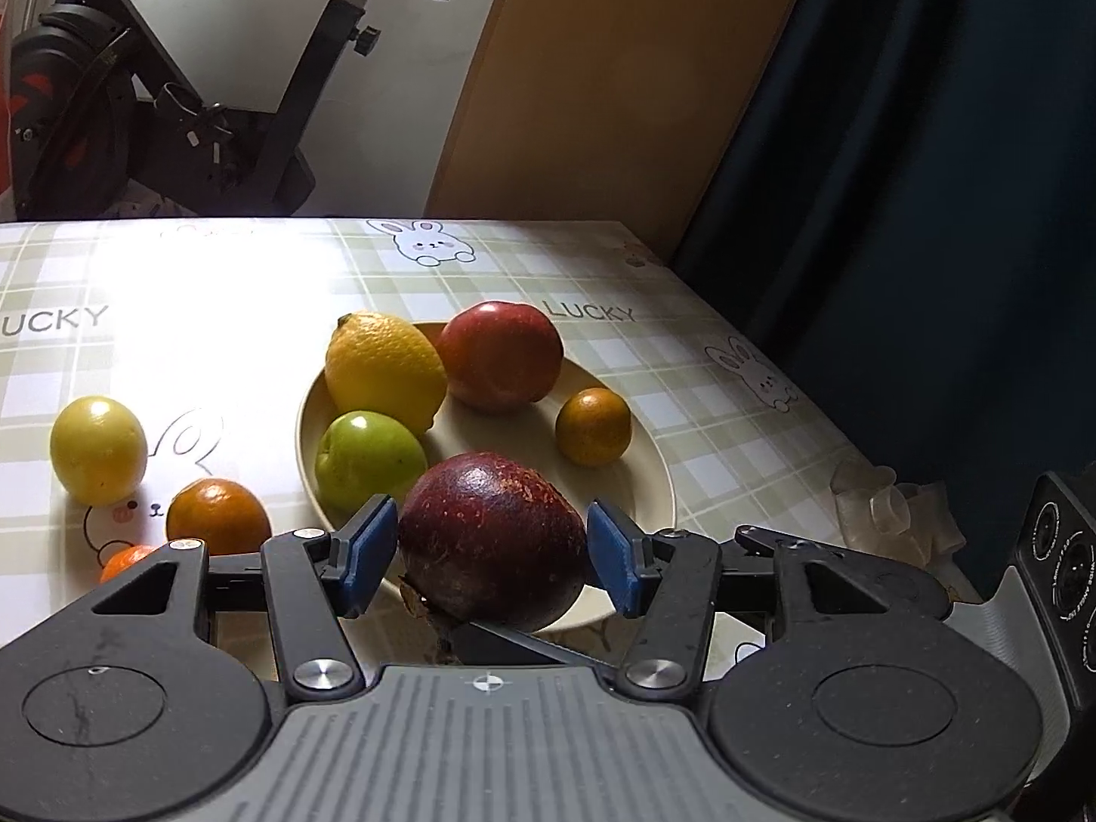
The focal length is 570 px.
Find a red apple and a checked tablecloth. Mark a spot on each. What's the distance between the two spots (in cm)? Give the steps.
Red apple: at (501, 356), depth ≈ 29.2 cm
Checked tablecloth: at (48, 318), depth ≈ 26.4 cm
Difference in the image plane ≈ 27.4 cm
Depth difference = 29.2 − 26.4 = 2.8 cm
Straight-line distance = √(difference in the image plane² + depth difference²) = √(27.4² + 2.8²) = 27.5 cm
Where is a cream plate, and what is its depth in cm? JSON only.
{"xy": [645, 469], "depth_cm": 30.2}
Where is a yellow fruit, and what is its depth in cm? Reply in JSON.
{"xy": [99, 448], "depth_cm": 18.3}
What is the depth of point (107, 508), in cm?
20.1
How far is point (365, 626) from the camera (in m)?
0.207
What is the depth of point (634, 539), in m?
0.111
